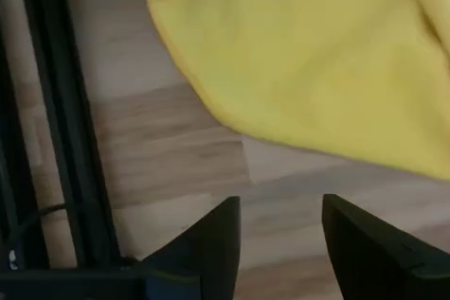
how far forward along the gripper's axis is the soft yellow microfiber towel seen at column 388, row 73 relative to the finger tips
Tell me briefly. 11.5 cm in the pointing direction.
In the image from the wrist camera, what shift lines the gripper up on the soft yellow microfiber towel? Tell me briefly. 8.1 cm right and 3.7 cm up.
